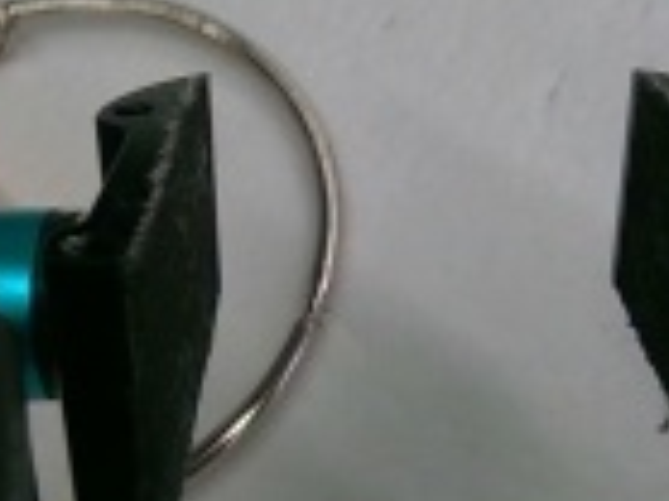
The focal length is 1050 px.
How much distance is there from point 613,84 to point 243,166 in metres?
0.058

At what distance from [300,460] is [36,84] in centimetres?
7.6

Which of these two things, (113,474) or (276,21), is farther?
(276,21)

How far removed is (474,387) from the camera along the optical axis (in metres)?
0.136

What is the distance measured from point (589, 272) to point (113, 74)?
0.080 m

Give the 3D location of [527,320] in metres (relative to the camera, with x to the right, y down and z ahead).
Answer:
(0.026, 0.009, 0.141)

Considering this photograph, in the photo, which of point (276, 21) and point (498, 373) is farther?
point (276, 21)

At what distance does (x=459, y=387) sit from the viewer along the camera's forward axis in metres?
0.136

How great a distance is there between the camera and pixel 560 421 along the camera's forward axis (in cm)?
13.3

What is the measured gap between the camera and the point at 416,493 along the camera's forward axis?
0.130 m

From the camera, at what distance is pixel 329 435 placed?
134 millimetres

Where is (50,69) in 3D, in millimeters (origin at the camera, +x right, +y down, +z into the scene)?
(-46, -29, 167)

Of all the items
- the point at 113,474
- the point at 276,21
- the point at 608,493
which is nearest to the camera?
the point at 113,474

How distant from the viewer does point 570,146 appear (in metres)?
0.154

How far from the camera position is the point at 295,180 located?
154 mm

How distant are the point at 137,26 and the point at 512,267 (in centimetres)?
7.4

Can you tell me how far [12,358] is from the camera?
0.238 ft
